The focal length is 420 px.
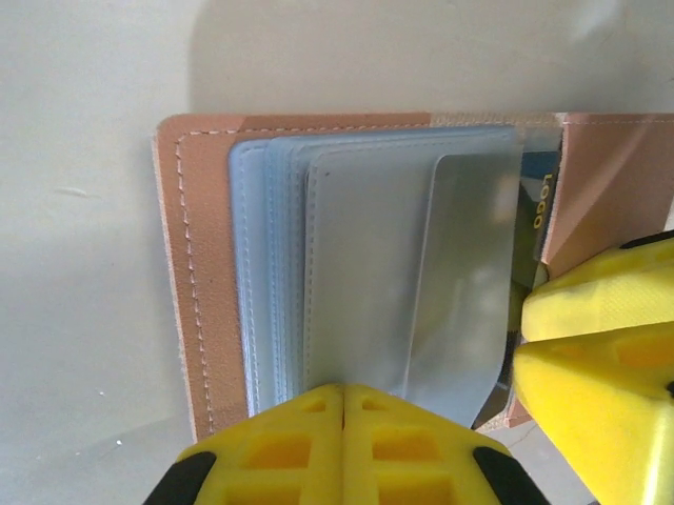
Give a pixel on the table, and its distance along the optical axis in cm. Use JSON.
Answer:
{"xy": [84, 210], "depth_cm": 7.0}

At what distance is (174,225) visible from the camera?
0.073 m

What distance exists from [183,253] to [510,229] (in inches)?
3.18

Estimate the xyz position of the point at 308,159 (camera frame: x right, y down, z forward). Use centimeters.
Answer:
(-0.5, -1.6, 7.3)

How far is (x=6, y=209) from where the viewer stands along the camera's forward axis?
0.213 ft

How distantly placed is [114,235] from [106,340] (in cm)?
2.1

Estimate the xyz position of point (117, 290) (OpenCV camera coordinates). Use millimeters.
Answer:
(-41, 7, 76)

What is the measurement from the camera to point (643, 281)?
0.108 m

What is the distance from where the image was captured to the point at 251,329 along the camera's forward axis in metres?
0.087

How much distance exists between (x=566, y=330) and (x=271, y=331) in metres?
0.087

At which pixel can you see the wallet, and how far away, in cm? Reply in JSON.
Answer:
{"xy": [200, 274], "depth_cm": 7.8}

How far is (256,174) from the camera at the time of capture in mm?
76

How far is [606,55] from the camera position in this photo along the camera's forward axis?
11.8 centimetres

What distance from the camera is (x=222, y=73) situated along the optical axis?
73 millimetres

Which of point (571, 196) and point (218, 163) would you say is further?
point (571, 196)

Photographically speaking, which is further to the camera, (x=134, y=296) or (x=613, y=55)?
(x=613, y=55)

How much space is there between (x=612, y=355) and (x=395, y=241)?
0.049 meters

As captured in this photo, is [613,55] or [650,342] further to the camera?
[613,55]

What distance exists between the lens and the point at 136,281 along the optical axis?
0.077m
